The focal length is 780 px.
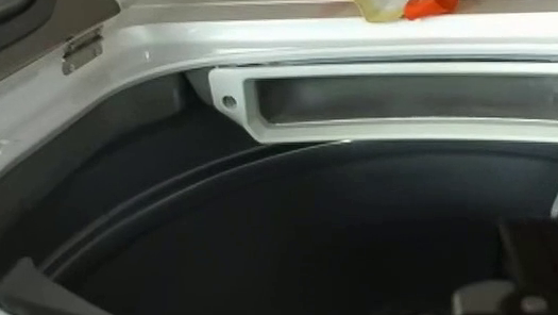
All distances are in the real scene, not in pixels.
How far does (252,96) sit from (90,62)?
0.440ft

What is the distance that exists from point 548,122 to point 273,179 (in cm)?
29.7

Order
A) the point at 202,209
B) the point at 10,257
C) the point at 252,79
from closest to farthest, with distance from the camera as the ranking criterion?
the point at 10,257
the point at 252,79
the point at 202,209

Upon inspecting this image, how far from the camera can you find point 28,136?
1.891 ft

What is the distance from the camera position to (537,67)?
0.65m

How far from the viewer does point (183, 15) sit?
2.444 feet

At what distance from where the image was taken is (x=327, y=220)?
86.2cm

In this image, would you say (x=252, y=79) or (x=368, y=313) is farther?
(x=368, y=313)

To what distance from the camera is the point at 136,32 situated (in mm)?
711

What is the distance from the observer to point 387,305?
35.47 inches

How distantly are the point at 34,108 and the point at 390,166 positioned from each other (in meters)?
0.38

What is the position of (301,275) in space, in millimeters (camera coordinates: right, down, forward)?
(26, 132, 879)

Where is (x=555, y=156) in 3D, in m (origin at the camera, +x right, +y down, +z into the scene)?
(0.290, -0.001, 0.789)

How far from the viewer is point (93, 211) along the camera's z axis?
0.70 metres

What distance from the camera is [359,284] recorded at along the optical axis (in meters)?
0.89

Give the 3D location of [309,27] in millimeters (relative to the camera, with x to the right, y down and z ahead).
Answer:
(28, -114, 689)

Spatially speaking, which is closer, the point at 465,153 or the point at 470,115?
the point at 470,115

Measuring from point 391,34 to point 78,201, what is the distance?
29.7 centimetres

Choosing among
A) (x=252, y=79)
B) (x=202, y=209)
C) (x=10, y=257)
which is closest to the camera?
(x=10, y=257)

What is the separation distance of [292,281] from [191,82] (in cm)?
28.3

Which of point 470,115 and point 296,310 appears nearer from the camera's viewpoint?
point 470,115

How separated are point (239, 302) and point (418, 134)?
0.938 feet

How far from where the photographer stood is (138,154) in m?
0.72
